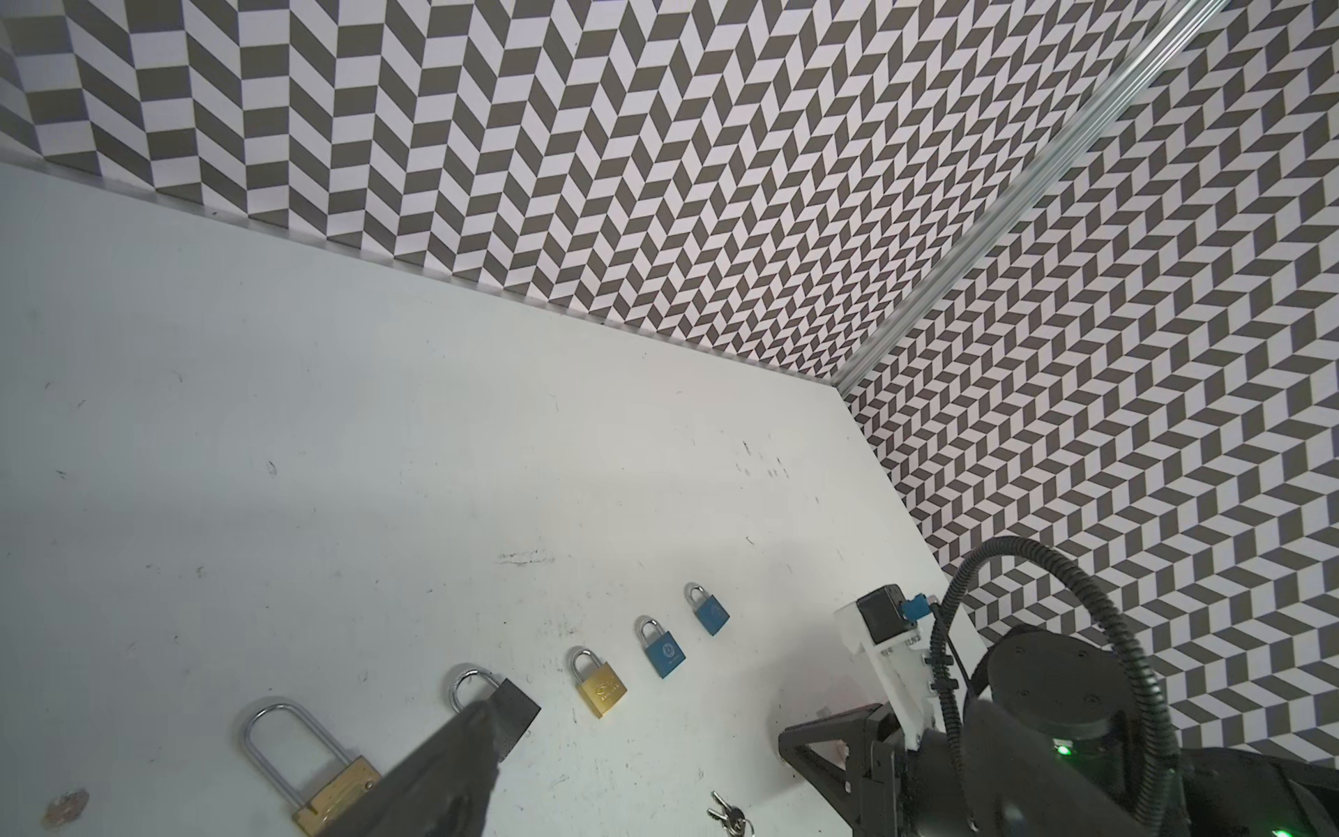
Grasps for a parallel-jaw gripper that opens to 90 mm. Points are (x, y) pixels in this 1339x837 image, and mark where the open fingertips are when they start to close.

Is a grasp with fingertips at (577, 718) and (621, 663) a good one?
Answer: Yes

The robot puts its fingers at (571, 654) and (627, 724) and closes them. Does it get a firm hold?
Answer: Yes

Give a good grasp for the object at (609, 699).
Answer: [[577, 658], [622, 718]]

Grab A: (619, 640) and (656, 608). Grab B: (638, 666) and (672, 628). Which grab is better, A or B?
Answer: B

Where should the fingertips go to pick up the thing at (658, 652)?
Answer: [[637, 668], [684, 644]]

